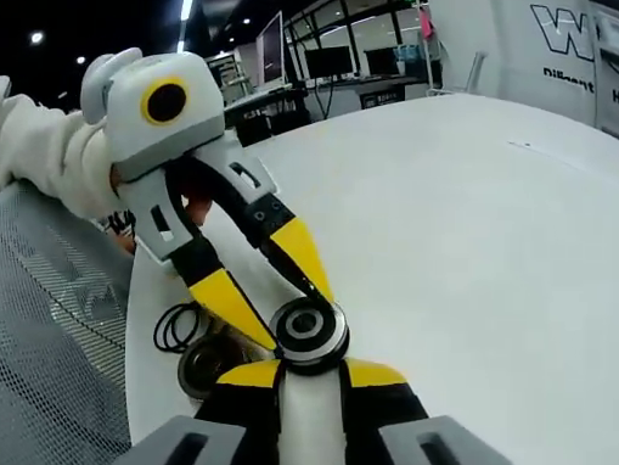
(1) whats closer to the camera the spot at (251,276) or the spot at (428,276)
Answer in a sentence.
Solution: The spot at (428,276) is nearer.
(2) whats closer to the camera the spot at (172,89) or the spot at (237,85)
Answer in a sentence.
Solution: The spot at (172,89) is nearer.
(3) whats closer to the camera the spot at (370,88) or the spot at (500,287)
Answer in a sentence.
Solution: The spot at (500,287) is nearer.
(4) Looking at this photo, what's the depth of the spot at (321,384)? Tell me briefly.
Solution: 0.113 m, roughly.
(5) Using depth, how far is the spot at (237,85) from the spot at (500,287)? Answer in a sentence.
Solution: I'd say 4.788 m.
